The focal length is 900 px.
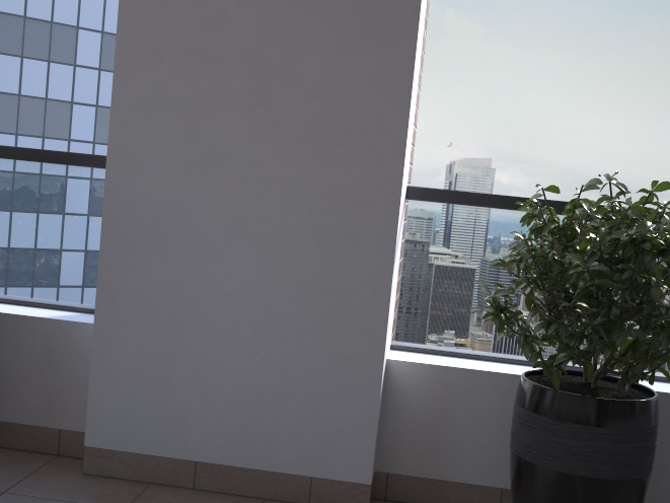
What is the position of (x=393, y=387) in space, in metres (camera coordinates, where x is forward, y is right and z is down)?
(3.12, 0.20, 0.47)

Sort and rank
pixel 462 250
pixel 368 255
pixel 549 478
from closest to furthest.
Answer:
pixel 549 478 < pixel 368 255 < pixel 462 250

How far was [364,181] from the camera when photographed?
2932 mm

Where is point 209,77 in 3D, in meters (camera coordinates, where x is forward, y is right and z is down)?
(2.98, -0.42, -0.57)

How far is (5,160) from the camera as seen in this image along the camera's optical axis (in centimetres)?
345

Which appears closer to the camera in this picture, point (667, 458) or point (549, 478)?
point (549, 478)

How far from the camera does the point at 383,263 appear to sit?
9.65 feet

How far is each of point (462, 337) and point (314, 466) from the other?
72cm

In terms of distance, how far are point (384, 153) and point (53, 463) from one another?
1.60 metres

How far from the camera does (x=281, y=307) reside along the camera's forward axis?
2.99 metres

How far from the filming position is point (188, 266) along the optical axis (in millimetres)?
3026

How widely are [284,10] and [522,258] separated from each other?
112cm

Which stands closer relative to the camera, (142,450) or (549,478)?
(549,478)

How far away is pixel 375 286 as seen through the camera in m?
2.95

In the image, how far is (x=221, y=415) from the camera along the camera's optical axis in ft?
9.99

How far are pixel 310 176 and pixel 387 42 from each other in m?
0.50

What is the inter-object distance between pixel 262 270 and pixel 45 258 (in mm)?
979

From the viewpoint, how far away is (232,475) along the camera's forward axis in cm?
305

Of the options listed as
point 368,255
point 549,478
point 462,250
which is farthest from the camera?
point 462,250

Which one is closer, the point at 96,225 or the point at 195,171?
the point at 195,171

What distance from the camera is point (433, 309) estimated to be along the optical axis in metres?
3.28

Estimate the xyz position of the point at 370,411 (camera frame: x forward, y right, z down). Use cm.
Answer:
(298, 12, 53)

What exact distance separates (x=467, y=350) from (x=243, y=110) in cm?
118
